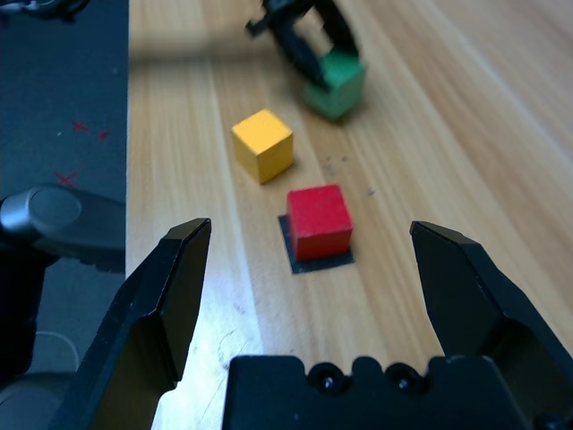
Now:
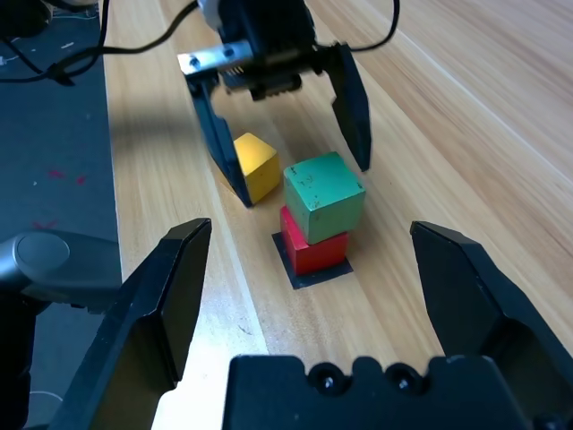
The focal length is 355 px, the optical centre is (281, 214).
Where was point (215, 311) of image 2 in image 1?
[213, 286]
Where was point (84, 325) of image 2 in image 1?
[94, 278]
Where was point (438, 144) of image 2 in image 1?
[461, 140]
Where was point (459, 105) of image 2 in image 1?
[490, 100]
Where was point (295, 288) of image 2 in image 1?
[294, 272]
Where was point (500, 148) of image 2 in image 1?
[527, 151]
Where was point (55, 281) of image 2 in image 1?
[66, 236]
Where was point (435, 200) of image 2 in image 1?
[449, 199]
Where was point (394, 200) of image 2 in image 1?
[406, 194]
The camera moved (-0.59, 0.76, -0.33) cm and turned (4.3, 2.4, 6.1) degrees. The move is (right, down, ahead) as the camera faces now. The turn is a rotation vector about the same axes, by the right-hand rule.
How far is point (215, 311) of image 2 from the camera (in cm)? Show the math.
In image 1: (213, 286)
Lens distortion: small
Without the rotation = (213, 286) rotated by (-4.3, -2.4, -6.1) degrees = (206, 323)
Shift in y = 323 − 311 = 12 px
Pixels from centre = 323 − 214 = 109 px
Depth = (focal length × move down − pixels from centre × move ahead) / shift = (355 × 0.76 − 109 × (-0.33)) / 12 = (269.8 − (-35.97)) / 12 = 305.77 / 12 = 25.5 cm
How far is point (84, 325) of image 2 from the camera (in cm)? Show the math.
In image 1: (94, 278)
Lens distortion: small
Without the rotation = (94, 278) rotated by (-4.3, -2.4, -6.1) degrees = (81, 329)
Shift in y = 329 − 325 = 4 px, too small to triangulate
Depth ≈ 105.3 cm
